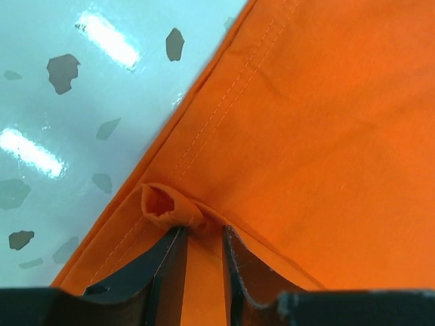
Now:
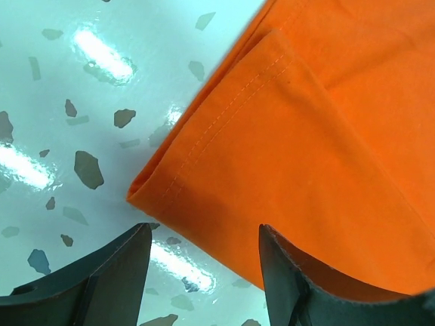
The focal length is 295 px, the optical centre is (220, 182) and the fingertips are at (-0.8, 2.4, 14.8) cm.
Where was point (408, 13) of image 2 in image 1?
[364, 97]
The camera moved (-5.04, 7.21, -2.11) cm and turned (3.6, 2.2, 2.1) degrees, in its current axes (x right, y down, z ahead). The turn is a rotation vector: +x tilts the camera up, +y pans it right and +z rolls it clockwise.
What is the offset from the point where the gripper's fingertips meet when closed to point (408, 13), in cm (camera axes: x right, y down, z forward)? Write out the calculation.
Same point in image 1: (364, 97)
Lens distortion: small
Corrected for the turn = (364, 97) rotated by (-3.6, -2.2, -2.1) degrees = (345, 113)
Parallax in y = 113 - 13 = 100 px
Pixels from centre = 113 - 182 = -69 px
Depth = (focal length * move down - pixels from centre * move ahead) / parallax = (295 * 7.21 - (-69) * (-2.11)) / 100 = (2126.95 - 145.59) / 100 = 1981.36 / 100 = 19.8 cm
Right of the camera ~ 12.8 cm
Down from the camera ~ -11.4 cm
From the fingertips = (right, down, depth) - fingertips = (12.8, -11.4, 19.8) - (-0.8, 2.4, 14.8) = (13.6, -13.8, 5.0) cm
Would the fingertips close on that exact spot? no
